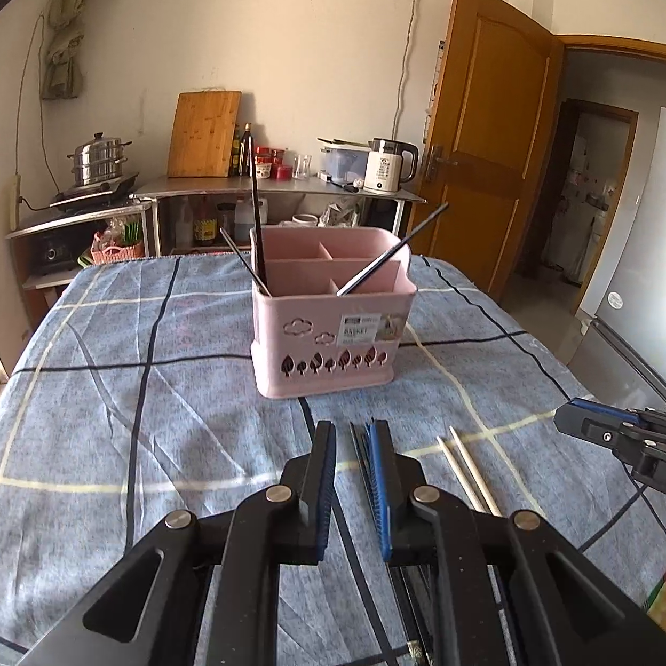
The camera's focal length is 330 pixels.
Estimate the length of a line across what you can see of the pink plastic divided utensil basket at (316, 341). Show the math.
Real span ≈ 17.3 cm
Opposite edges: (332, 391), (335, 228)
Apparent span = √((335 - 332)² + (391 - 228)²) = 163 px
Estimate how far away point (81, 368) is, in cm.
28.0
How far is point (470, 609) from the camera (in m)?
0.043
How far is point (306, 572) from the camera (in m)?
0.184
